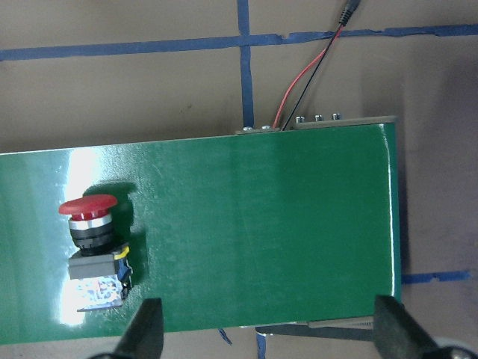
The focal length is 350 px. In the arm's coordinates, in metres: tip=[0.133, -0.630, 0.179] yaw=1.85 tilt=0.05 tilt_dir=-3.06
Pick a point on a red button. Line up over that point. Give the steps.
Red button: pixel (88, 207)
Going straight down, the gripper lands at: (255, 248)
Error right in the image ≈ -0.118 m
Error up in the image ≈ 0.038 m
Image right, in the arm's axes = (cos(yaw), sin(yaw)) = (cos(1.85), sin(1.85)) = (-0.276, 0.961)
Image up, in the arm's axes = (-sin(yaw), cos(yaw)) = (-0.961, -0.276)
Move = error right × image right + error up × image up = -0.118 × (-0.276, 0.961) + 0.038 × (-0.961, -0.276) = (-0.004, -0.124) m
New position = tip + move = (0.133, -0.630) + (-0.004, -0.124) = (0.129, -0.754) m
Length of the move = √((-0.004)² + (-0.124)²) = 0.124 m
Lined up to begin with (within 0.02 m)? 0.124 ≥ 0.02, so no
